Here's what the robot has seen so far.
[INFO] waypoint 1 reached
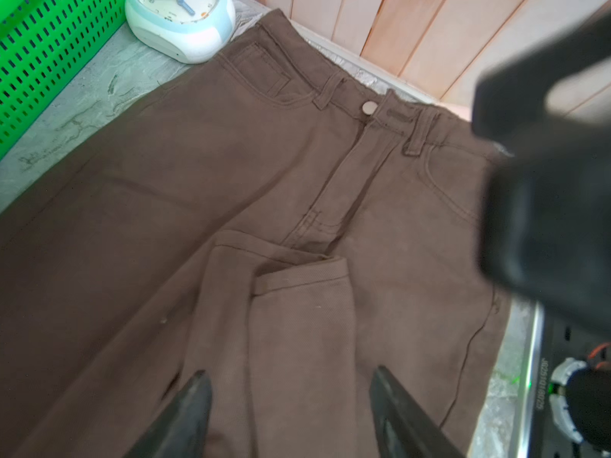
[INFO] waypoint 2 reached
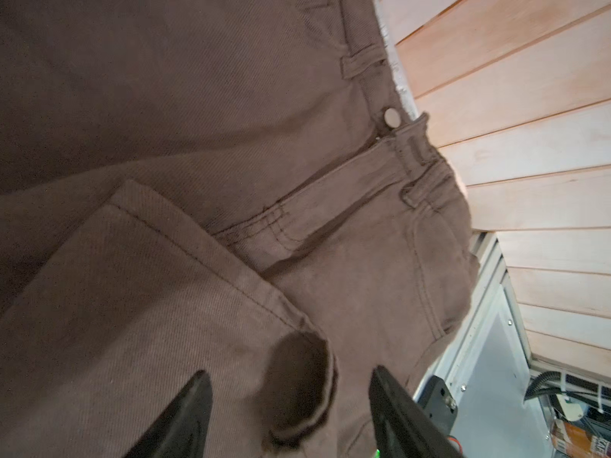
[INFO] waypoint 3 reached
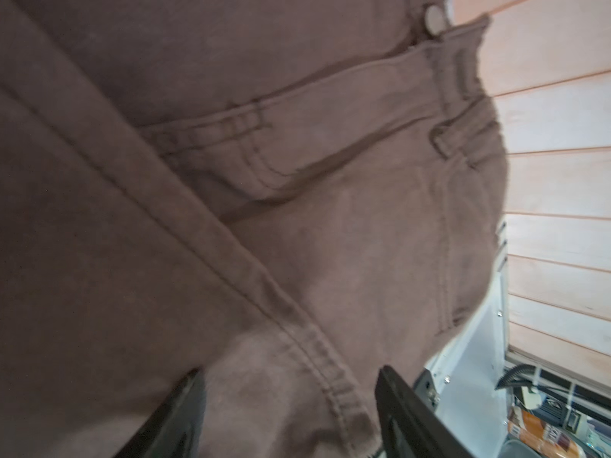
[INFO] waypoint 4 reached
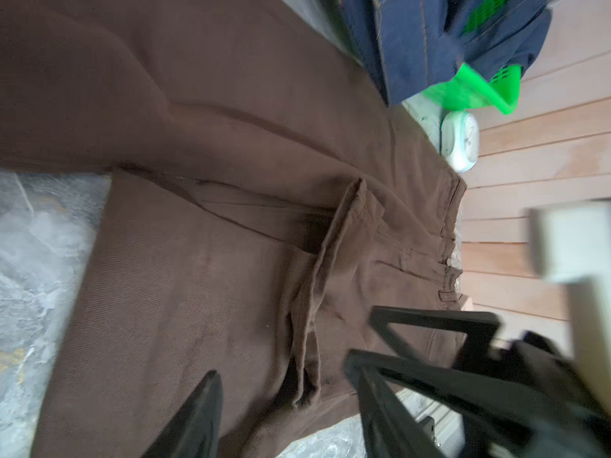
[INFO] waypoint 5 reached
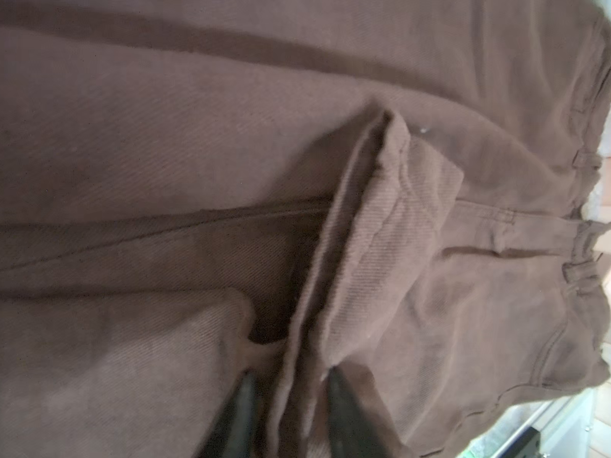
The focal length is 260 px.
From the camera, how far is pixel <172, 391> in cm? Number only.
11.4

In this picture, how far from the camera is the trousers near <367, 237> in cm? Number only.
9.1

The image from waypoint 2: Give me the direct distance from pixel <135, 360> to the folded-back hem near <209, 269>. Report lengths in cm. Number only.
5.0

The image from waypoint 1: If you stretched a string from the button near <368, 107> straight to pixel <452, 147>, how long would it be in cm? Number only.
9.5

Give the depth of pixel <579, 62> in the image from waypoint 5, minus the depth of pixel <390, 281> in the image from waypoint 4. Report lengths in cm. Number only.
-13.4

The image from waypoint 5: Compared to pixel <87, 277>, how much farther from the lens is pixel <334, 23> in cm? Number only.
4.0

